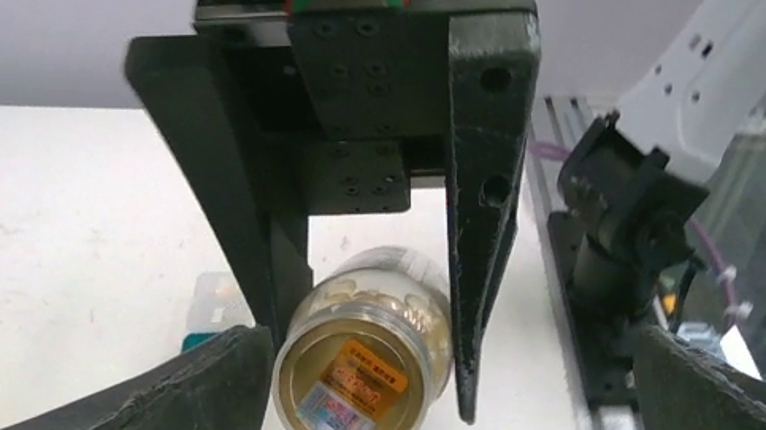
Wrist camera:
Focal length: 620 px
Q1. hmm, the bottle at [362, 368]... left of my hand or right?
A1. Left, judging by the image.

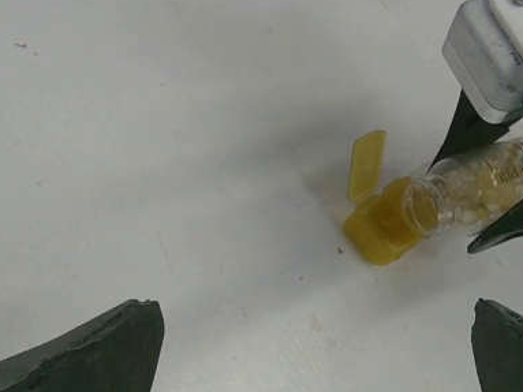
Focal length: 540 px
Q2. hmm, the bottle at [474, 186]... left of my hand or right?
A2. Right, judging by the image.

